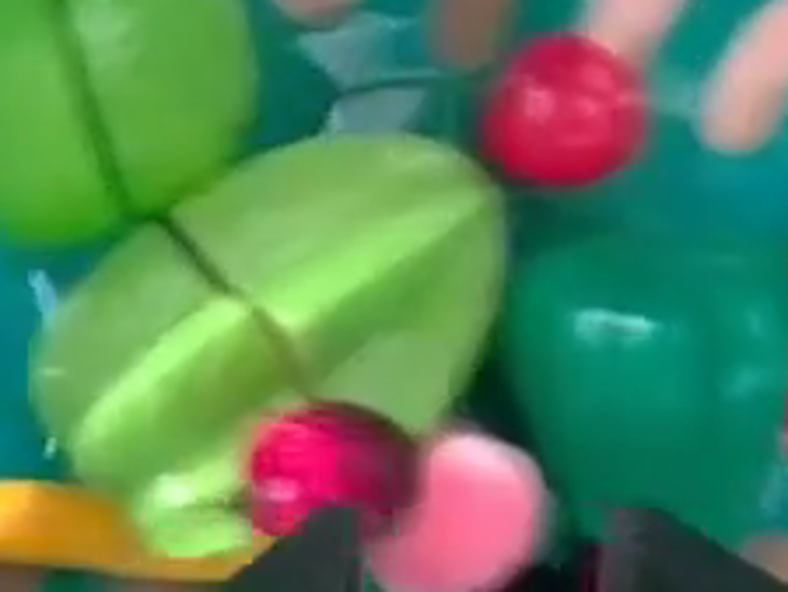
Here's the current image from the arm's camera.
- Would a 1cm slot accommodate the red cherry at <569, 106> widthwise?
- Nope.
